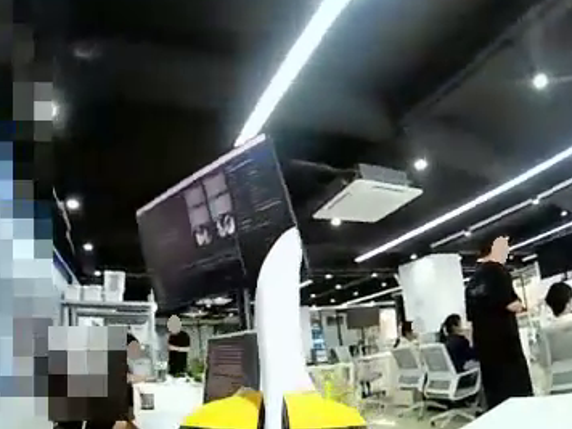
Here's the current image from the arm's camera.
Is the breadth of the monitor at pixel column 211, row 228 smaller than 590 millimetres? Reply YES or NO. YES
